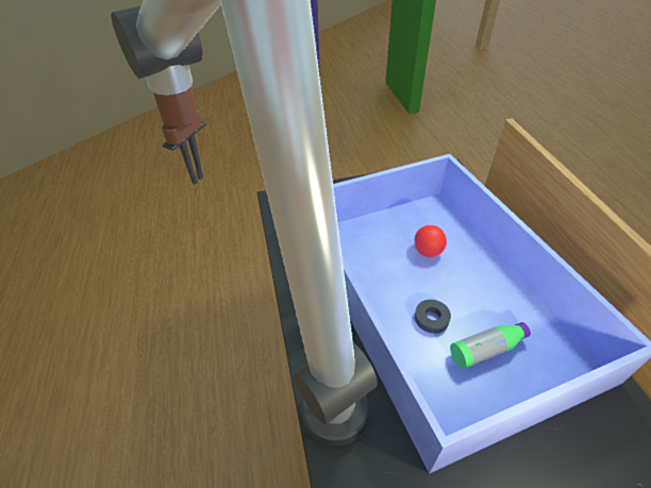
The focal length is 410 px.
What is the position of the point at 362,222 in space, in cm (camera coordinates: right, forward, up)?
(9.4, 104.9, 5.4)

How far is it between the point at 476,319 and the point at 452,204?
353 mm

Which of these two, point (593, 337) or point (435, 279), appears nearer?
point (593, 337)

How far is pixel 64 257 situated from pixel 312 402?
1830mm

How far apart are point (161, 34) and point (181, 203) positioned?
5.957 ft

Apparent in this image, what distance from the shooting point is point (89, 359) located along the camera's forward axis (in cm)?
158.2

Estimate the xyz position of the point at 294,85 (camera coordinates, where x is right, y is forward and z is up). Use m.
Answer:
(-0.025, 0.328, 0.126)

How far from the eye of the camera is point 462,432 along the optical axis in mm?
576

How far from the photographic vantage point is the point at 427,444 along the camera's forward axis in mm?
621

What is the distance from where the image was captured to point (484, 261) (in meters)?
0.950

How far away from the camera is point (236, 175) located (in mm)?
2377

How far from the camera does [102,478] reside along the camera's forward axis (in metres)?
1.292

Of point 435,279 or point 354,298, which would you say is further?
point 435,279

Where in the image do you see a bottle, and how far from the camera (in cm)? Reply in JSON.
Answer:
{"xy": [487, 343], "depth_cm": 74.8}

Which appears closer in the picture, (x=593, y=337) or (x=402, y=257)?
(x=593, y=337)

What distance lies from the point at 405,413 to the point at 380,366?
3.66 inches

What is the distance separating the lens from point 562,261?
31.11 inches

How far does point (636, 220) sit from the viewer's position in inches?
80.36
